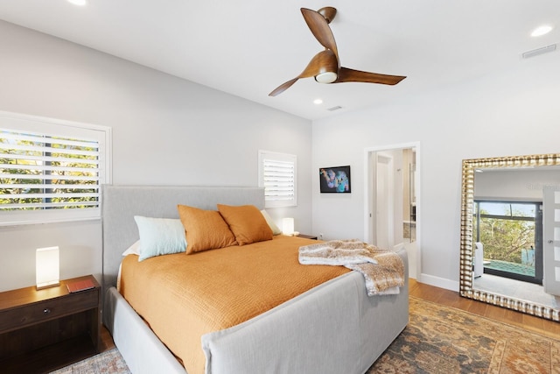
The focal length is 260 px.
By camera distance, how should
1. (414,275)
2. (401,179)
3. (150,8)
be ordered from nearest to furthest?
(150,8) → (414,275) → (401,179)

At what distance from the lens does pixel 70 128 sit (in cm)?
242

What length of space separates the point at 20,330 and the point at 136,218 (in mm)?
1210

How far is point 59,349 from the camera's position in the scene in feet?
7.15

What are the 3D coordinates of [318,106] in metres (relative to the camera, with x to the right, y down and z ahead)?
(0.64, -1.32, 4.23)

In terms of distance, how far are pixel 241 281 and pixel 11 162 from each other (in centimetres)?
221

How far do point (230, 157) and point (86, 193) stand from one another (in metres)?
1.77

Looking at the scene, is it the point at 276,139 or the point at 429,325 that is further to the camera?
the point at 276,139

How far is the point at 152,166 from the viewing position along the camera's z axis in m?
2.95

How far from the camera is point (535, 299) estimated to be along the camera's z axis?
2.79 metres

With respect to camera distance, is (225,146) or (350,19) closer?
(350,19)

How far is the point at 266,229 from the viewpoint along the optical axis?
322 centimetres

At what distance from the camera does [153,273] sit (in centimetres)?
195

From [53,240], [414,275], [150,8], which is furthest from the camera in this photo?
[414,275]

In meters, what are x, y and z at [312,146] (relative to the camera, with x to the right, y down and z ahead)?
(0.65, -0.80, 5.09)

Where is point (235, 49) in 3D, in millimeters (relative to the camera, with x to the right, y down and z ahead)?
(-438, -1361, 2551)

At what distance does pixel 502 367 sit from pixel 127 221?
3.47 metres

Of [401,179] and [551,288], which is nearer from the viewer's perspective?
[551,288]

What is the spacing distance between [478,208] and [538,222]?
21.4 inches

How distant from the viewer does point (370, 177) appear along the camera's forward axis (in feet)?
14.2

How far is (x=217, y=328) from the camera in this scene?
1220 millimetres

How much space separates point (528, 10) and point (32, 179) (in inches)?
168

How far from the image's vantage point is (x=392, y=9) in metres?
1.96
